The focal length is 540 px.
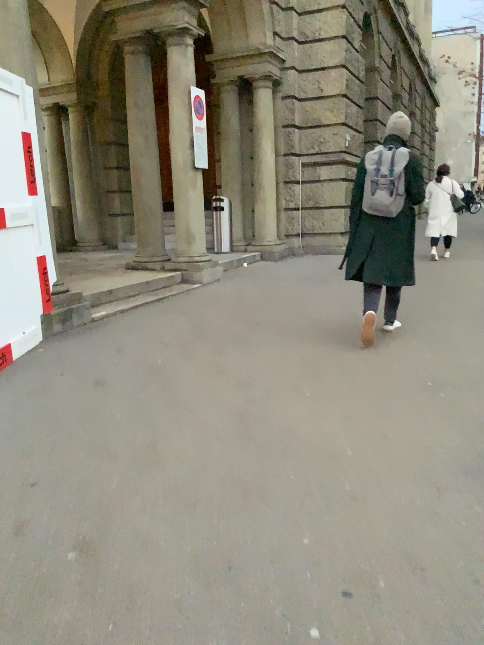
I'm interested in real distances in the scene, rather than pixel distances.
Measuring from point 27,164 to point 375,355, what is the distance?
10.2 ft

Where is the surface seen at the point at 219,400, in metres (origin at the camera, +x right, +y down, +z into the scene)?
(-0.13, 0.51, 3.19)

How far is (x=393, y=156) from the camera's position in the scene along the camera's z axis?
13.4ft

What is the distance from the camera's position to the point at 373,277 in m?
4.21

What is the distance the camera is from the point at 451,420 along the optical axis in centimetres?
287

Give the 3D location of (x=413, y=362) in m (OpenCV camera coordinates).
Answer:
(1.24, 0.34, 3.84)

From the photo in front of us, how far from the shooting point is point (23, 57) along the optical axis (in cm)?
474

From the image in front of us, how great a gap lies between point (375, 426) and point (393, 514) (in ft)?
2.67

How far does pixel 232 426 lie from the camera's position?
285 centimetres

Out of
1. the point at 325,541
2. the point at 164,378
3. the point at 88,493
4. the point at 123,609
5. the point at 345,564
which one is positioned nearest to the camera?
the point at 123,609

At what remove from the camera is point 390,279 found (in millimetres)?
4270

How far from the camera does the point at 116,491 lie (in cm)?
222

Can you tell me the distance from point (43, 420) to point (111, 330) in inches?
76.4

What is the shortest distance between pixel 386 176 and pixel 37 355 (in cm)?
301

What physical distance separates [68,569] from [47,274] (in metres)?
3.27

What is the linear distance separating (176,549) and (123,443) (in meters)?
0.90

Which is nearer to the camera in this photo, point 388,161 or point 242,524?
point 242,524

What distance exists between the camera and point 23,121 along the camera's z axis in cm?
418

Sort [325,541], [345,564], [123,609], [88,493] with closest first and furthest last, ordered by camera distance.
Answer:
[123,609]
[345,564]
[325,541]
[88,493]

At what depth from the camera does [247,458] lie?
2.49 meters

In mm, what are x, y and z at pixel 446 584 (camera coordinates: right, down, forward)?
(641, 840, 1671)

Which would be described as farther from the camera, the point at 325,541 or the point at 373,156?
the point at 373,156

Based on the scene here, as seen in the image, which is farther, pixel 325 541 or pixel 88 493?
pixel 88 493
